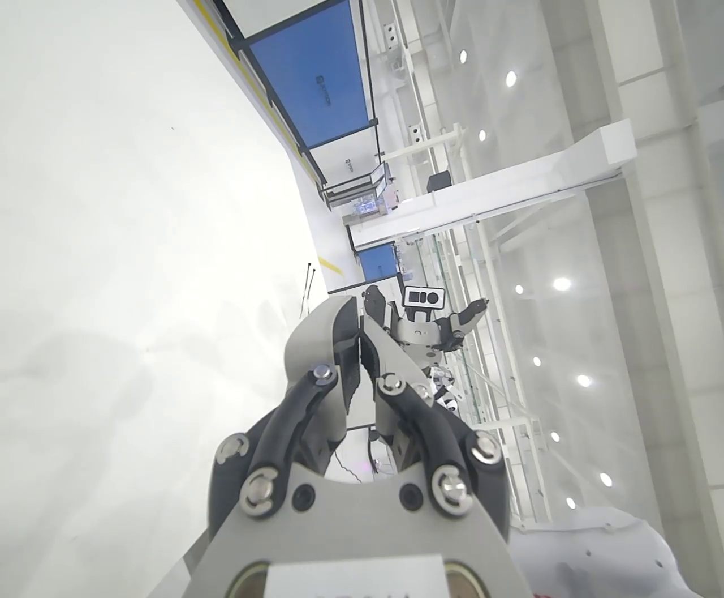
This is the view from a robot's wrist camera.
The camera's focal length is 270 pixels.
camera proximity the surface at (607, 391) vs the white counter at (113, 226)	white counter at (113, 226)
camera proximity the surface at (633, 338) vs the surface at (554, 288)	surface at (633, 338)
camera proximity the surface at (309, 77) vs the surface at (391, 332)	surface at (391, 332)
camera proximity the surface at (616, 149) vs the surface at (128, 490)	surface at (128, 490)
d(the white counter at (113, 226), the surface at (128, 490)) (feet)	0.6
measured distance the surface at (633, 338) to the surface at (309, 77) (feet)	15.3
